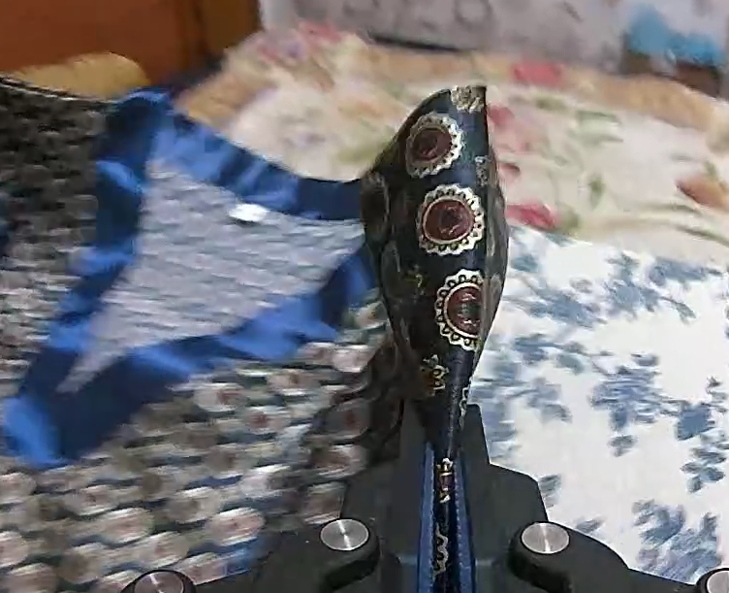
Query: From the camera, how far is point [387, 29]?
Result: 79.5in
Query: Taking point [503, 385] as the reference, how far behind it is point [69, 314] in depth?
Result: 2.4in
Query: Quick one: depth of point [194, 50]?
Result: 52.4in
Query: Would point [197, 318] be more than 8.7in from the camera in this shot? (yes/no)
Result: yes
Query: Point [610, 20] is how far from the camera?
Result: 64.2in
Query: Is the gap between the camera and point [638, 509] smaller than 4.6in? (yes/no)
Result: no
Query: In the actual world, point [194, 50] is how far from point [610, 20]?
Result: 49.6in
